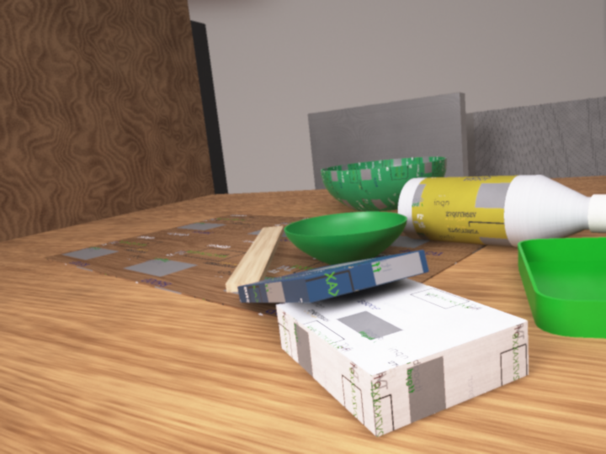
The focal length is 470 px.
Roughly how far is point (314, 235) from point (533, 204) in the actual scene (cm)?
17.5

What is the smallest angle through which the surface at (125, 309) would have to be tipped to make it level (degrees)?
0

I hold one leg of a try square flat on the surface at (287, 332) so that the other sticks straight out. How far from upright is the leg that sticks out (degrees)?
90

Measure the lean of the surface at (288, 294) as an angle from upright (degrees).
0

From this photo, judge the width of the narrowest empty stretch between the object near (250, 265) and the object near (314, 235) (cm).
2.9

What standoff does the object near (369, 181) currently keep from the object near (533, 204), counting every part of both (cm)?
13.9

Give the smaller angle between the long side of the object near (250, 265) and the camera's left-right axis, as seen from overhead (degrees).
88

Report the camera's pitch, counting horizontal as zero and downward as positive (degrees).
10

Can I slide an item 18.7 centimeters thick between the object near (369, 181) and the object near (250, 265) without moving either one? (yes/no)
no

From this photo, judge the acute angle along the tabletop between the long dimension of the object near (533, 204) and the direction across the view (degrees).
45

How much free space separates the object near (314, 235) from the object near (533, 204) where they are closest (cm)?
1.2

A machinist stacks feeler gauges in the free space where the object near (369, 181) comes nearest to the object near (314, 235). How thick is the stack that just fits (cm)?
17.7

